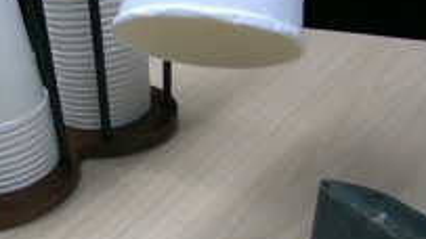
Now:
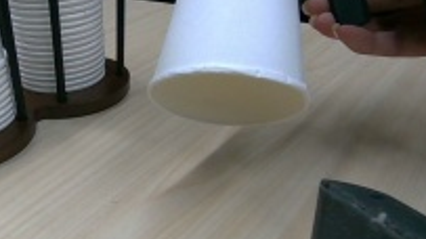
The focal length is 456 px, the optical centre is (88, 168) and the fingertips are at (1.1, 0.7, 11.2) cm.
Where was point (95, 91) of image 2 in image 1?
[142, 125]
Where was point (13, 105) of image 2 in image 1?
[55, 148]
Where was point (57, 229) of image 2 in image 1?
out of view
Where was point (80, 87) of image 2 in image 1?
[126, 122]
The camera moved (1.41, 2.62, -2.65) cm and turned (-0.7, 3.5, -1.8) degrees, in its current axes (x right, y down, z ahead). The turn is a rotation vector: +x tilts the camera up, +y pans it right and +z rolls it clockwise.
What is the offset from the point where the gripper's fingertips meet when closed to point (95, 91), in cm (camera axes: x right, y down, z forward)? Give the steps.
Same point in image 1: (142, 125)
Lens distortion: small
Corrected for the turn = (142, 125) rotated by (0.7, -3.5, 1.8) degrees = (115, 121)
Shift in y = 121 − 91 = 30 px
Pixels from centre = 121 − 168 = -47 px
Depth = (focal length × move down − pixels from centre × move ahead) / shift = (456 × 2.62 − (-47) × (-2.65)) / 30 = (1194.72 − 124.55) / 30 = 1070.17 / 30 = 35.7 cm
Right of the camera = (x − centre x) × depth / focal length = (95 − 88) × 35.7 / 456 = 0.5 cm
Down from the camera = (y − centre y) × depth / focal length = (91 − 168) × 35.7 / 456 = -6.0 cm
Offset = (right, down, depth) − fingertips = (0.5, -6.0, 35.7) − (1.1, 0.7, 11.2) = (-0.6, -6.7, 24.5) cm
Is that point where the fingertips would close? no
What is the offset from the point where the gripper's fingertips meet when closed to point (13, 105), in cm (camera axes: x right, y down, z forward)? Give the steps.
Same point in image 1: (55, 148)
Lens distortion: small
Corrected for the turn = (55, 148) rotated by (0.7, -3.5, 1.8) degrees = (28, 141)
Shift in y = 141 − 105 = 36 px
Pixels from centre = 141 − 168 = -27 px
Depth = (focal length × move down − pixels from centre × move ahead) / shift = (456 × 2.62 − (-27) × (-2.65)) / 36 = (1194.72 − 71.55) / 36 = 1123.17 / 36 = 31.2 cm
Right of the camera = (x − centre x) × depth / focal length = (13 − 88) × 31.2 / 456 = -5.1 cm
Down from the camera = (y − centre y) × depth / focal length = (105 − 168) × 31.2 / 456 = -4.3 cm
Offset = (right, down, depth) − fingertips = (-5.1, -4.3, 31.2) − (1.1, 0.7, 11.2) = (-6.2, -5.0, 20.0) cm
Is that point where the fingertips would close? no
